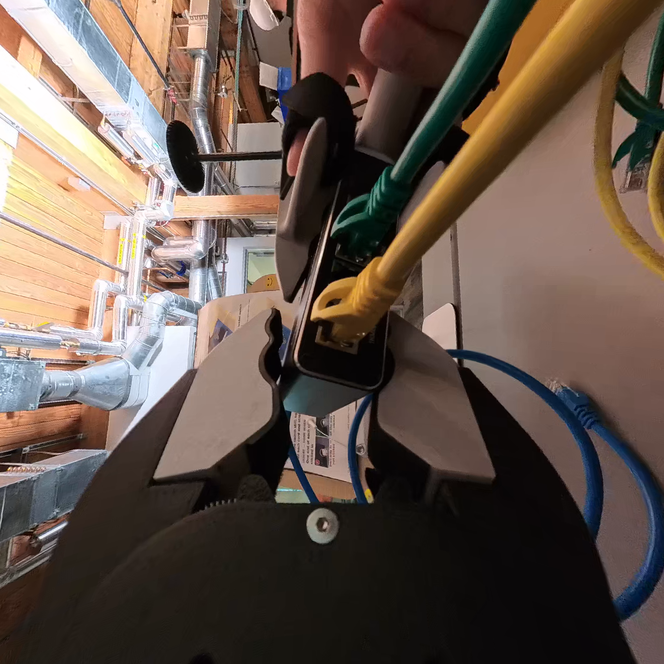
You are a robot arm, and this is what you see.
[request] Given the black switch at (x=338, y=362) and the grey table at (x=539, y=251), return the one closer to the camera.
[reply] The black switch sits closer.
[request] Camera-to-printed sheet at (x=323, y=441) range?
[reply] Estimated at 40.5 cm.
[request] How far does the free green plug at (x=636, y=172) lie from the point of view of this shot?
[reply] Roughly 15.8 cm.
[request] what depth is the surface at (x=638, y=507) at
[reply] I'd estimate 15.6 cm.
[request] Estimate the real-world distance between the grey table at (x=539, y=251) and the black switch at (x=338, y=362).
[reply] It's about 24.4 cm.
